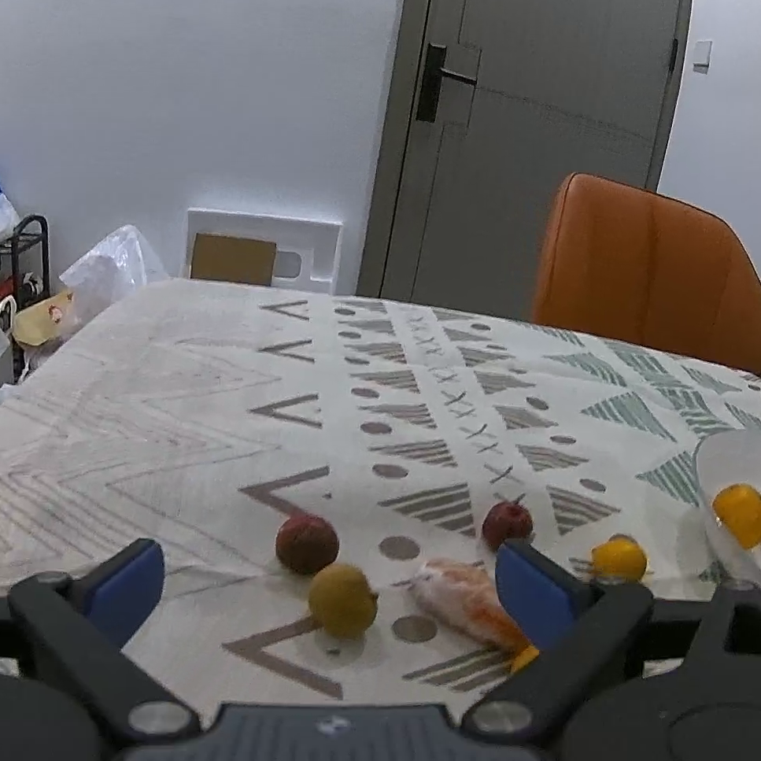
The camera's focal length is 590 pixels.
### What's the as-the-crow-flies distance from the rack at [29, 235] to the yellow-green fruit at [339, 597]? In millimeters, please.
About 1811 millimeters apart.

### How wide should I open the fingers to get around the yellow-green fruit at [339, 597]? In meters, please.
Approximately 0.024 meters.

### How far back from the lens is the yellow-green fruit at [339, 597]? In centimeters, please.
Roughly 21.2 centimeters.

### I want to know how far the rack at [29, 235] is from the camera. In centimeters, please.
162.0 centimeters or so.

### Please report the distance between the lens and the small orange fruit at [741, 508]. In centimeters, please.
Somewhere near 26.7 centimeters.

